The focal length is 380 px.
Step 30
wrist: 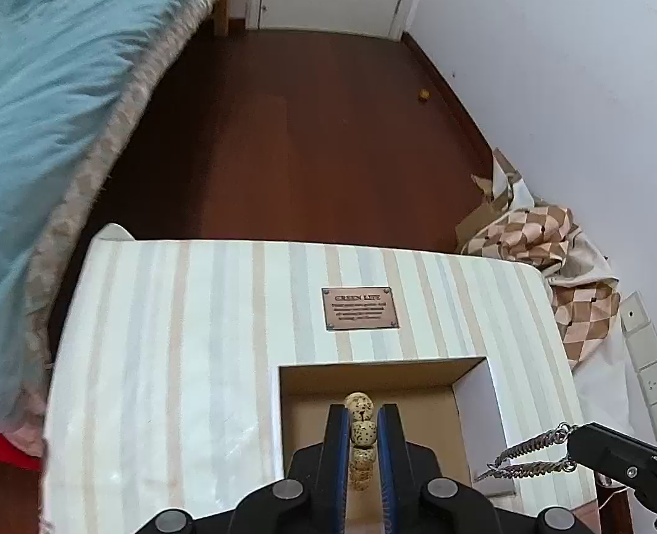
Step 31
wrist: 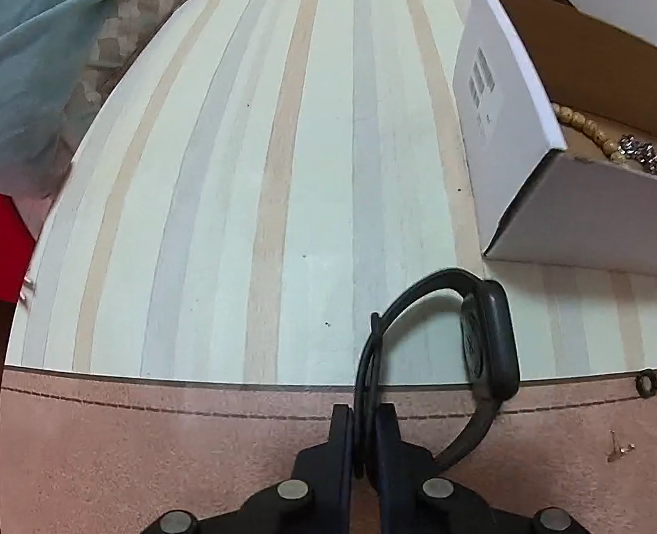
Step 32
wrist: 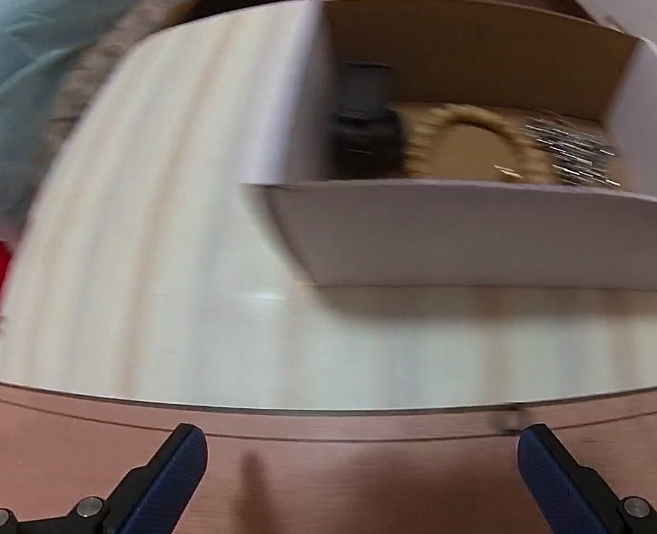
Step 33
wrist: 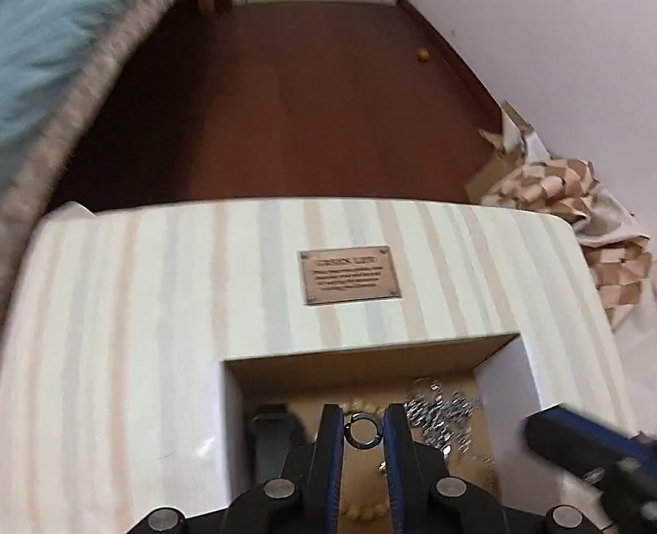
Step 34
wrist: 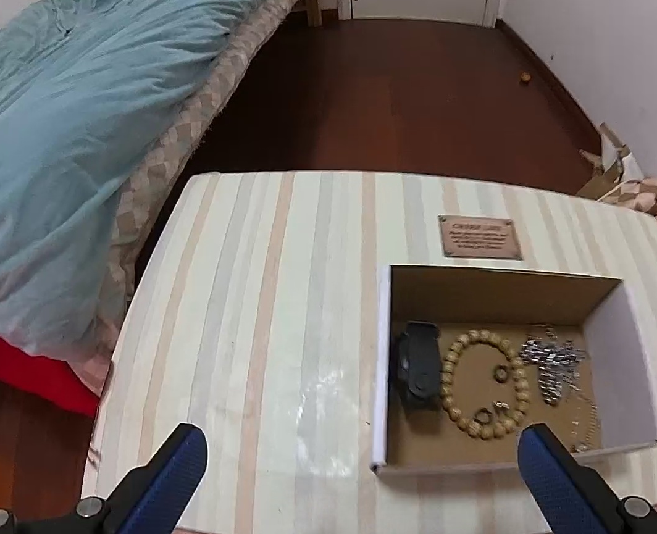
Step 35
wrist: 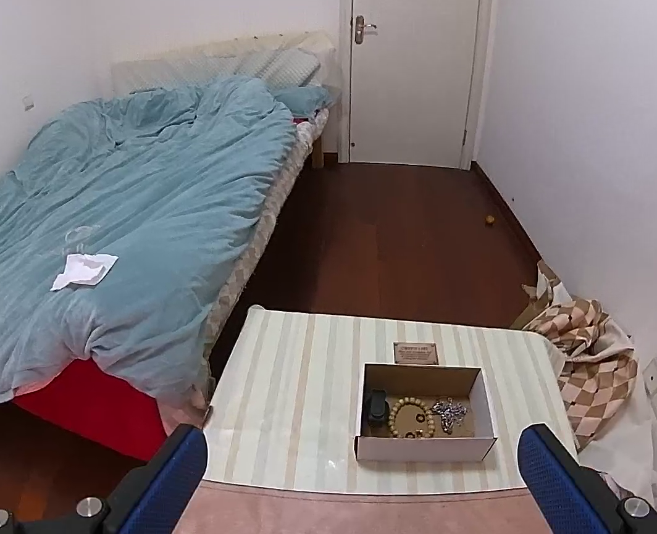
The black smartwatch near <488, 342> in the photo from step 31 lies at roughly 0.106 meters from the camera.
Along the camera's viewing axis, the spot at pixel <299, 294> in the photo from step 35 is 1.468 meters out.
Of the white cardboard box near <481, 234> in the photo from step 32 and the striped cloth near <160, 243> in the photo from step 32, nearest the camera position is the white cardboard box.
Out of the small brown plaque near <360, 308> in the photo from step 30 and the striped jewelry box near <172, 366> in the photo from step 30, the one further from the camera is the small brown plaque.
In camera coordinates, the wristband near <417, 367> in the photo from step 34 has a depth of 0.207 meters.
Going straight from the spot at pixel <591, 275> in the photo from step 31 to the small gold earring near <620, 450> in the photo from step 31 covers 0.081 meters.
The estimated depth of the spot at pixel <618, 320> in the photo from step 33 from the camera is 0.554 meters.
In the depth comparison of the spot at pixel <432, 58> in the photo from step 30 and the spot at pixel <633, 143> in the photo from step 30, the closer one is the spot at pixel <633, 143> in the photo from step 30.
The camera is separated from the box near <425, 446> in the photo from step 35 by 0.425 meters.
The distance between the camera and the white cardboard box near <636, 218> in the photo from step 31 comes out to 0.102 meters.
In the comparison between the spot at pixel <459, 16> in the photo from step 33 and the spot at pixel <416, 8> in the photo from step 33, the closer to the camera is the spot at pixel <459, 16> in the photo from step 33.
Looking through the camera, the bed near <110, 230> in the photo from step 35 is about 0.759 meters away.
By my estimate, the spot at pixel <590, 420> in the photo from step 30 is 0.588 meters from the camera.
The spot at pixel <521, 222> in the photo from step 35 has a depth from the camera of 1.752 meters.
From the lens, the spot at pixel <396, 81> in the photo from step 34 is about 1.393 meters away.
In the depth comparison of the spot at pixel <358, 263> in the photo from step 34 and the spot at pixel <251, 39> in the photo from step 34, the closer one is the spot at pixel <358, 263> in the photo from step 34.
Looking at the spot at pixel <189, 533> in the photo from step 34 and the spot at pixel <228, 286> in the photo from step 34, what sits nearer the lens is the spot at pixel <189, 533> in the photo from step 34.
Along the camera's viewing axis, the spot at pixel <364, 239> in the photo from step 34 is 0.335 meters out.
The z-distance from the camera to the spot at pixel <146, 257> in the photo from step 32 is 0.182 meters.
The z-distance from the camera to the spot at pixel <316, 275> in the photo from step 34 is 0.317 meters.
